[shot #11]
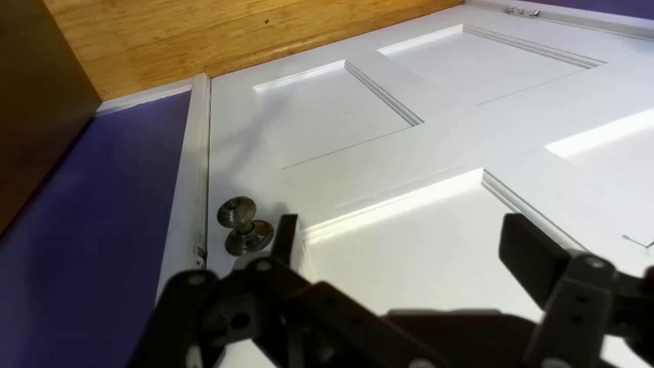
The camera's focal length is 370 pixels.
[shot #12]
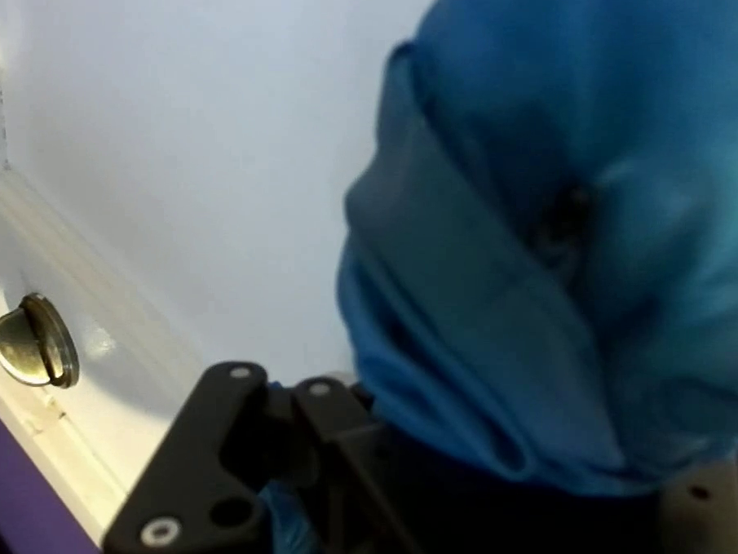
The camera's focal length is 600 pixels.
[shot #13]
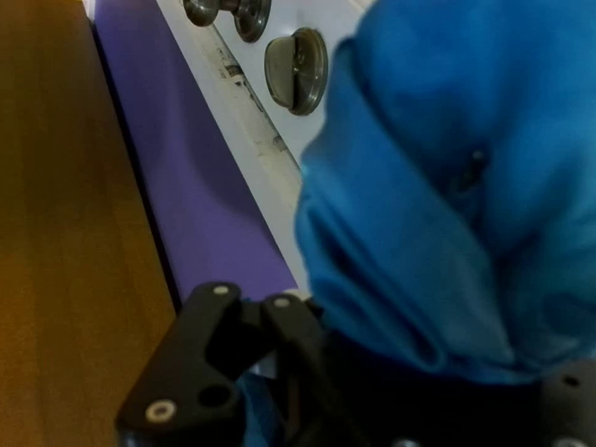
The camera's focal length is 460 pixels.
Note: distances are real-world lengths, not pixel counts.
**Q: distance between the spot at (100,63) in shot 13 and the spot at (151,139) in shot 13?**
40.8 cm.

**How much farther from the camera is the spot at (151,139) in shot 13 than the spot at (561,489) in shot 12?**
67.4 cm.

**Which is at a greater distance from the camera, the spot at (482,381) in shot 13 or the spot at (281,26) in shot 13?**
The spot at (281,26) in shot 13.

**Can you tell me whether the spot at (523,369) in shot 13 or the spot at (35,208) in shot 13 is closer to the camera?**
The spot at (523,369) in shot 13.

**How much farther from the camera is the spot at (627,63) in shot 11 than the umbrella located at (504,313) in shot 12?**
61.3 cm.

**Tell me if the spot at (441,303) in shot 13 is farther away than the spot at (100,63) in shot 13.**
No.

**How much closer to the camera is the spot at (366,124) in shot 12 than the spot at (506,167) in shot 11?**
34.5 cm.

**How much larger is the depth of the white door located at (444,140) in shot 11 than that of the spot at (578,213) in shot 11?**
19.1 cm.

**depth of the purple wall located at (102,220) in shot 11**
65.6 cm.

